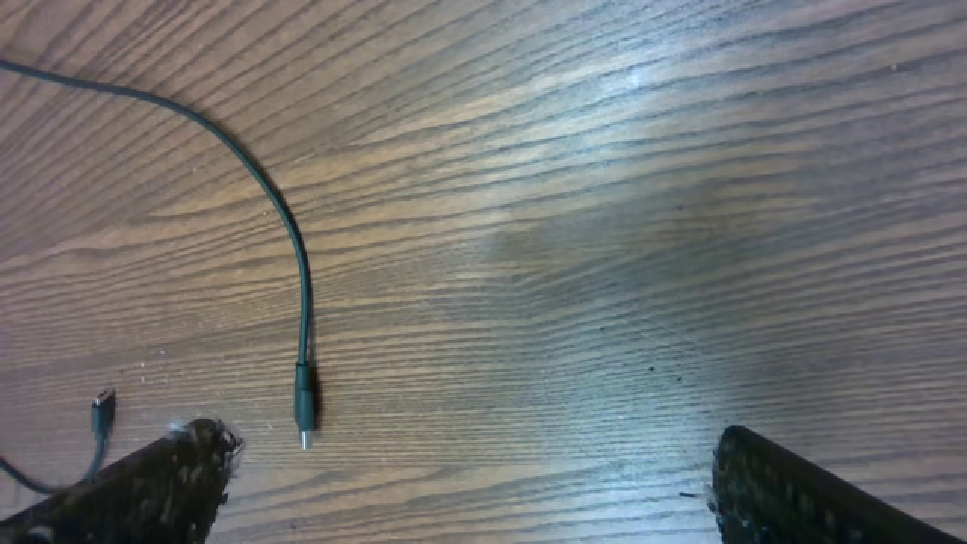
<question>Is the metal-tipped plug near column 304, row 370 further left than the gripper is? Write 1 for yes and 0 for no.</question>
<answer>1</answer>
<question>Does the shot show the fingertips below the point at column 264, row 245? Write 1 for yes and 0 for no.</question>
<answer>1</answer>
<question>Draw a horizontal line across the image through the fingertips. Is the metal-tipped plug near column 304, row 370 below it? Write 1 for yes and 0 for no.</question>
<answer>0</answer>
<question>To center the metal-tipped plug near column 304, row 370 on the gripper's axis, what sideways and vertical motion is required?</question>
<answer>left by 92 millimeters / down by 82 millimeters</answer>
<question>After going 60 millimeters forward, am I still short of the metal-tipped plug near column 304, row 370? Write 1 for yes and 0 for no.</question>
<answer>1</answer>
